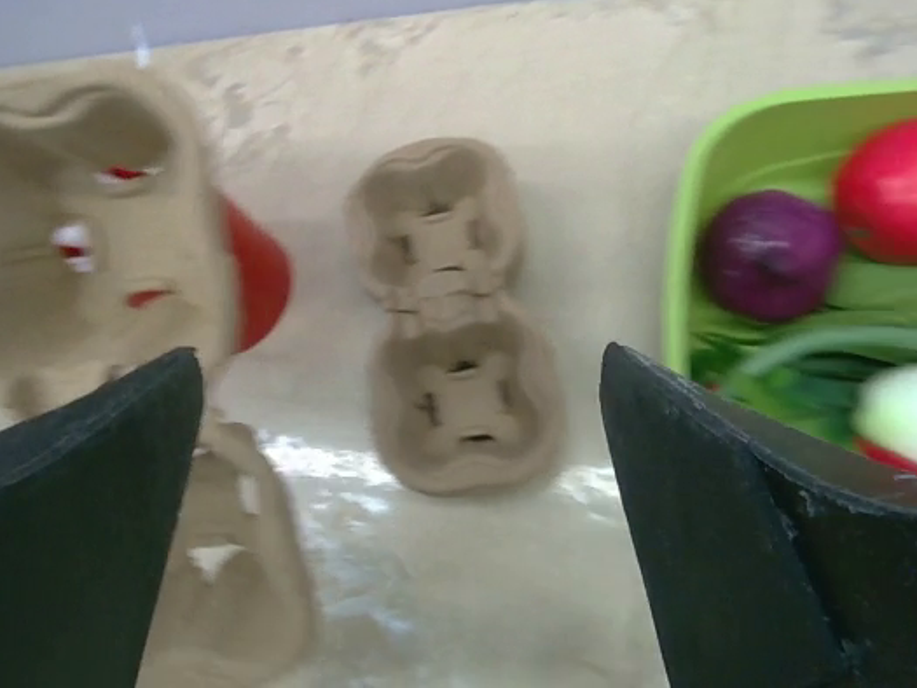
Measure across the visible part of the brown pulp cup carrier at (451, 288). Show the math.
Real size ~ 21.3 cm
Opposite edges: (433, 139), (477, 488)
Apparent size = sqrt((477 - 433)**2 + (488 - 139)**2) = 352 px
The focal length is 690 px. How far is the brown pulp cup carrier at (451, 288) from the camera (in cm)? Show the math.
Distance from the camera = focal length * real size / apparent size = 690 * 21.3 / 352 = 41.8 cm
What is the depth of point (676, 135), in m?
0.476
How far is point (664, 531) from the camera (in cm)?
11.1
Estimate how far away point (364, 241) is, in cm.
42.9
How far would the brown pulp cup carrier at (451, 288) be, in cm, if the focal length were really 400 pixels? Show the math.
Distance from the camera = focal length * real size / apparent size = 400 * 21.3 / 352 = 24.2 cm
